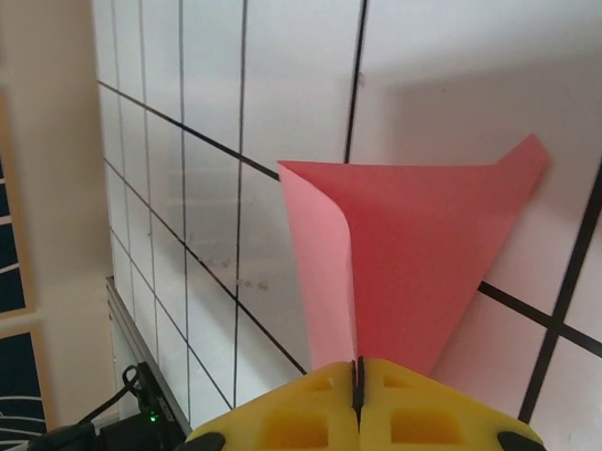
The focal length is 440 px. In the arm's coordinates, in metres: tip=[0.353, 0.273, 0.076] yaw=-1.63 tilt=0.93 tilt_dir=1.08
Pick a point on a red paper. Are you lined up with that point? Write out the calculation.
Red paper: pixel (416, 253)
Where the gripper would land, going straight down: (519, 318)
Gap right in the image ≈ -0.018 m
Gap up in the image ≈ 0.021 m
Image right, in the arm's axes = (cos(yaw), sin(yaw)) = (cos(-1.63), sin(-1.63)) = (-0.059, -0.998)
Image up, in the arm's axes = (-sin(yaw), cos(yaw)) = (0.998, -0.059)
Move = gap right × image right + gap up × image up = -0.018 × (-0.059, -0.998) + 0.021 × (0.998, -0.059) = (0.022, 0.017) m
Goal = tip + move = (0.353, 0.273) + (0.022, 0.017) = (0.375, 0.290) m
Length of the move = √(0.022² + 0.017²) = 0.028 m
Lined up (within 0.02 m)? 0.028 ≥ 0.02, so no
